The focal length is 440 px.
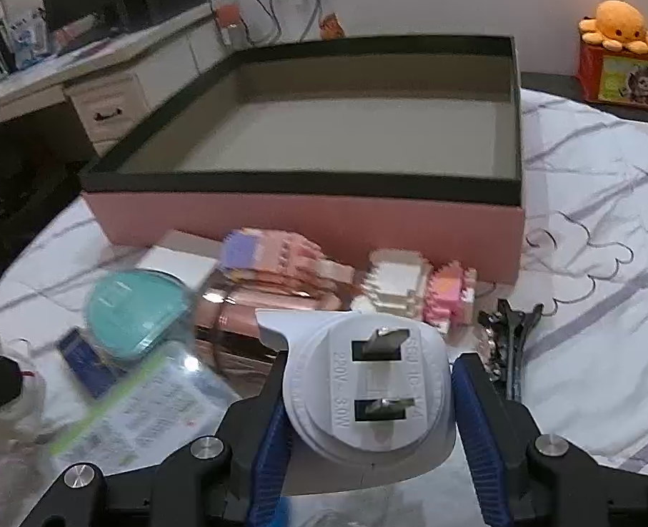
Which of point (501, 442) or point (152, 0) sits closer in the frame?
point (501, 442)

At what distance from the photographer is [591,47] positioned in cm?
85.2

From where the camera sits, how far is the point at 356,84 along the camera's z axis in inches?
15.51

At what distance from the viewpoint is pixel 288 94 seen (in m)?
0.42

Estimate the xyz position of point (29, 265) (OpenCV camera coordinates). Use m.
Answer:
(-0.248, 0.003, 0.309)

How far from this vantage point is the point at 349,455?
9.1 cm

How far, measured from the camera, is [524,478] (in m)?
0.07

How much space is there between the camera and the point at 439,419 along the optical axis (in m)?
0.10

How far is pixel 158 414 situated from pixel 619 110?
1.18 metres

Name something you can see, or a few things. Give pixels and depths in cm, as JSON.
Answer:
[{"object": "teal round case", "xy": [133, 309], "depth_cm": 20.6}, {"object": "black hair clip", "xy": [509, 323], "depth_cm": 17.5}, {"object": "open pink box", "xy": [311, 223], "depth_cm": 21.8}, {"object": "green-white packet", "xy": [147, 409], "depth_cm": 15.8}]

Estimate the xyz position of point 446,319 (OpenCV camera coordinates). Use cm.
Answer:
(5.3, 2.4, 18.4)

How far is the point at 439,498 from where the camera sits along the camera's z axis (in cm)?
13.8

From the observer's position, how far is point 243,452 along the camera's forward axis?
7.8cm

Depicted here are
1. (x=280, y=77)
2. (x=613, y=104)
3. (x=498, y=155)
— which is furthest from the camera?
(x=613, y=104)

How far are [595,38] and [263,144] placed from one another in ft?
3.22

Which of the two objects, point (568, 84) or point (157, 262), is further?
point (568, 84)

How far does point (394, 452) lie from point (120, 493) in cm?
5.9

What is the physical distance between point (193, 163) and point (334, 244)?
19.5cm
